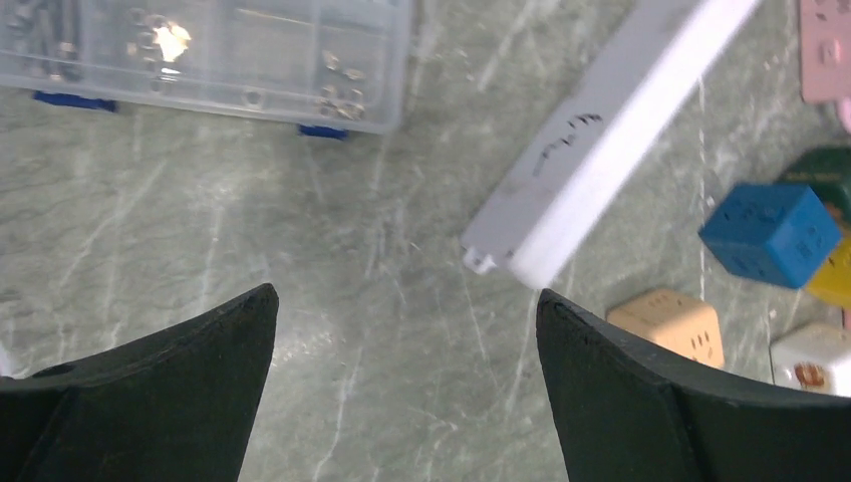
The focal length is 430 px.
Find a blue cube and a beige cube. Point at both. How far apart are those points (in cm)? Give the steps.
Blue cube: pixel (770, 233), depth ≈ 31.7 cm
Beige cube: pixel (665, 316), depth ≈ 32.0 cm
Difference in the image plane ≈ 9.8 cm
Depth difference = 32.0 − 31.7 = 0.3 cm
Straight-line distance = √(difference in the image plane² + depth difference²) = √(9.8² + 0.3²) = 9.8 cm
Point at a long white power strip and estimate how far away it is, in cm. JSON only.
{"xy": [533, 223], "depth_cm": 24.3}
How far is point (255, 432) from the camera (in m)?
0.295
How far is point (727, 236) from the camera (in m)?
0.347
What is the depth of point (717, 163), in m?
0.364
